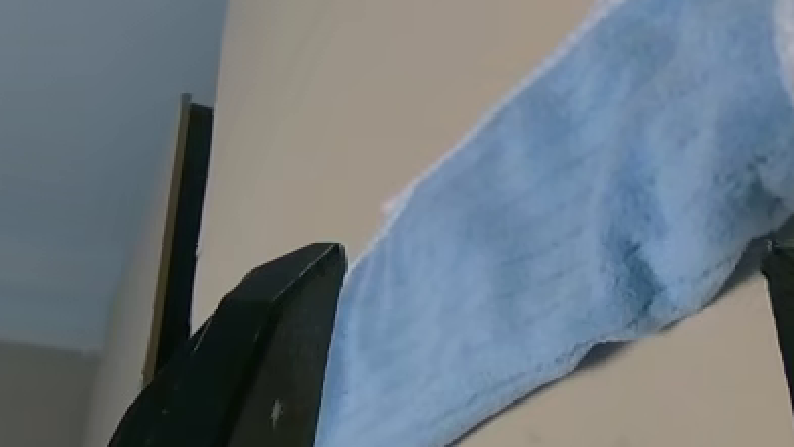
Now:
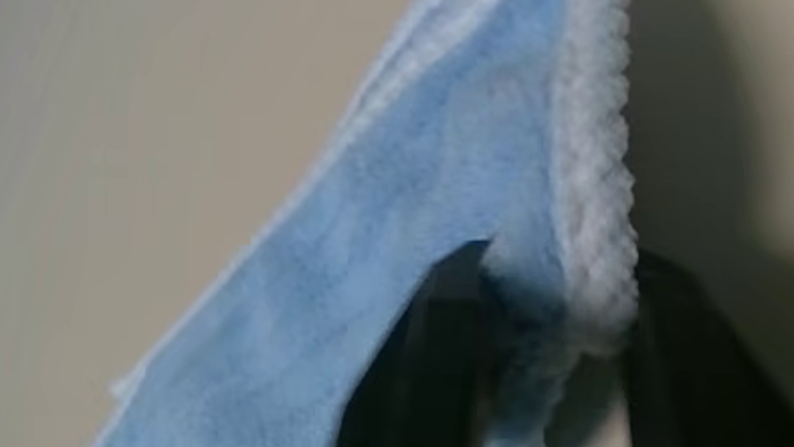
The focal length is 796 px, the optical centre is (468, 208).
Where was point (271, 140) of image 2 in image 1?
[536, 15]
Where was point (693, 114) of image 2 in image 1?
out of view
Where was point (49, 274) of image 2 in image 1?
[333, 121]
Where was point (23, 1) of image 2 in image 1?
out of view
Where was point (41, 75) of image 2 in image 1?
out of view
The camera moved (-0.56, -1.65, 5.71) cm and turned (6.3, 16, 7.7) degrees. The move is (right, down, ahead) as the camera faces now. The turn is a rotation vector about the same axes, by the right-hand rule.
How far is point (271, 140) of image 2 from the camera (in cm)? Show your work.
Same point in image 1: (536, 15)
Lens distortion: small
Without the rotation = (536, 15) rotated by (-6.3, -16, -7.7) degrees = (292, 111)
Shift in y = 111 - 140 = -29 px
Pixels from centre = 111 - 208 = -97 px
Depth = (focal length * move down - pixels from centre * move ahead) / shift = (796 * (-1.65) - (-97) * 5.71) / (-29) = (-1313.4 - (-553.87)) / (-29) = -759.53 / (-29) = 26.2 cm
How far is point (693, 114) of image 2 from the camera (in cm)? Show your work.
Same point in image 1: out of view, so can't triangulate
Depth ≈ 13.5 cm
